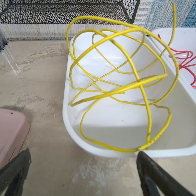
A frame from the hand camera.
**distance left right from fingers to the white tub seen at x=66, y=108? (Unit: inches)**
The side offset from the fingertips to the white tub seen at x=66, y=108 works out to 0.7 inches to the left.

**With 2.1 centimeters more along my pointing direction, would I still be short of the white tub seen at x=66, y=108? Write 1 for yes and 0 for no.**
1

